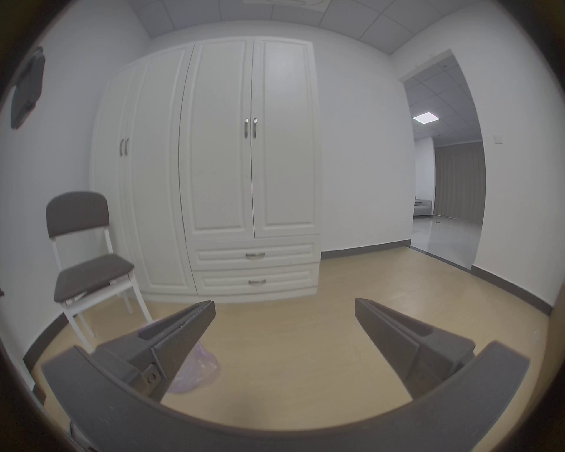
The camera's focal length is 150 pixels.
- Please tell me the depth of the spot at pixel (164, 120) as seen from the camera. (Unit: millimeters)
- ~610 millimeters
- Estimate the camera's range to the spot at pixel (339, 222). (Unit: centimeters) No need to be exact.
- ~152 centimeters
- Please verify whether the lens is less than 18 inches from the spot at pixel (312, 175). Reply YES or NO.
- NO
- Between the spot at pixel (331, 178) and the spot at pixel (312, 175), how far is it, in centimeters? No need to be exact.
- ~68 centimeters
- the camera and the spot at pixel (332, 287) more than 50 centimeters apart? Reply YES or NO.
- YES
